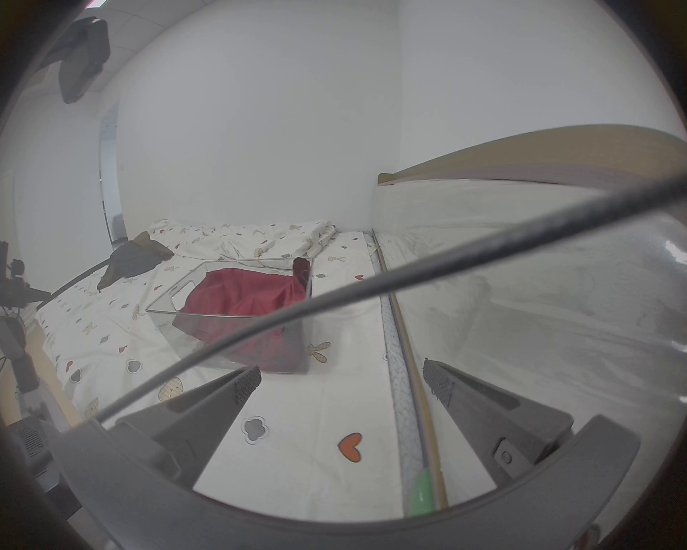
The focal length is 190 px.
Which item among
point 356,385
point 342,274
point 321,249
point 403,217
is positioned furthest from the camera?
point 321,249

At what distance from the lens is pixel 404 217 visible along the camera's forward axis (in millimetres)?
440

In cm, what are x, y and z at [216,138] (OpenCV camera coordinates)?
(-96.0, -104.3, 102.8)

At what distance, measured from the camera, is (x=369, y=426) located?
0.233m

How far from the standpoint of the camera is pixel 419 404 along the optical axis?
0.243m

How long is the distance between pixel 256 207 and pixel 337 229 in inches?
25.10

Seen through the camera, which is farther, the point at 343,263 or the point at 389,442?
the point at 343,263

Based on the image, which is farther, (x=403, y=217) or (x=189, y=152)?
(x=189, y=152)

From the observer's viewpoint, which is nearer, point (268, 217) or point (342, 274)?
point (342, 274)

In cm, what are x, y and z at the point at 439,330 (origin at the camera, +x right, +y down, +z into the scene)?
(12.5, 7.0, 22.2)

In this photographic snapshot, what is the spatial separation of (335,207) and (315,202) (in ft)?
0.487

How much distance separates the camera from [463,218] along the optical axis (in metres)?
0.193

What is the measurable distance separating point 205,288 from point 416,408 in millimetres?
492

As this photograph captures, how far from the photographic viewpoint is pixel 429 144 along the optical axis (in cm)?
58.3

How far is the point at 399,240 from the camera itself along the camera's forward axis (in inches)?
19.13

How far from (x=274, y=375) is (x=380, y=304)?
34.1cm

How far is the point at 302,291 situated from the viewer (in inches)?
14.70

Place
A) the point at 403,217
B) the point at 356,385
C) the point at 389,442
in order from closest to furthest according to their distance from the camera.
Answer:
the point at 389,442, the point at 356,385, the point at 403,217

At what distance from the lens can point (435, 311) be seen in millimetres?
241

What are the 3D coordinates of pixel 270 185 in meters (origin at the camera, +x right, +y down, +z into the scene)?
(-0.525, -0.652, 1.202)

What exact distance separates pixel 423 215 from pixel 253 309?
39.5 centimetres

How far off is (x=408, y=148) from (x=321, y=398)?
1171 millimetres

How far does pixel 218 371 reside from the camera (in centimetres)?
29.9
